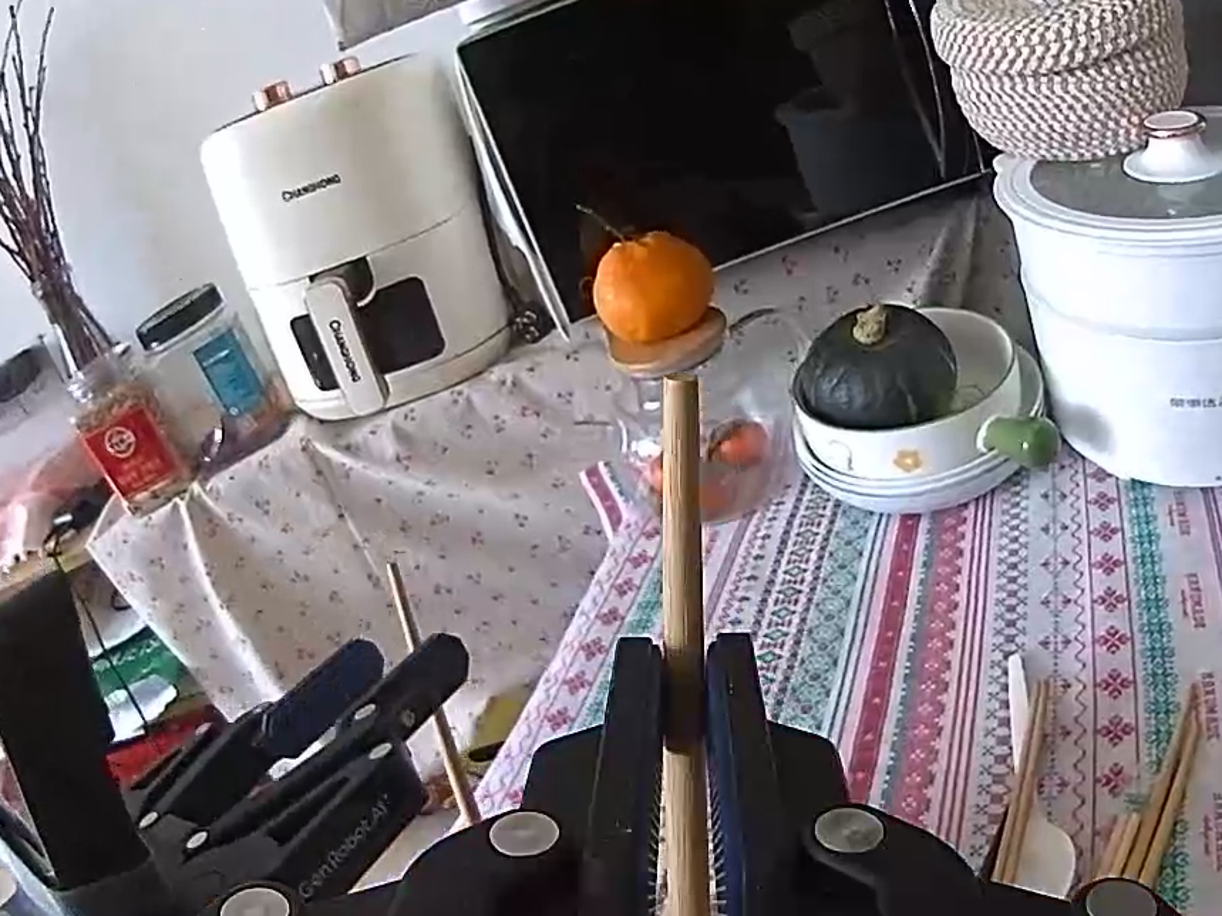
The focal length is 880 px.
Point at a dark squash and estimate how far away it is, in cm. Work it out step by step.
Pixel: (884, 366)
Edge pixels: (800, 366), (956, 366)
Apparent size = 956 − 800 = 156 px
Actual size ≈ 9.9 cm
Depth = focal length × actual size / apparent size = 880 × 9.9 / 156 = 55.8 cm
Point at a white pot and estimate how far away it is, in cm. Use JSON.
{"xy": [1168, 263], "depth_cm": 38.5}
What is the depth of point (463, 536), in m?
0.791
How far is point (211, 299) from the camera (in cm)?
72.2
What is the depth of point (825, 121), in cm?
65.4
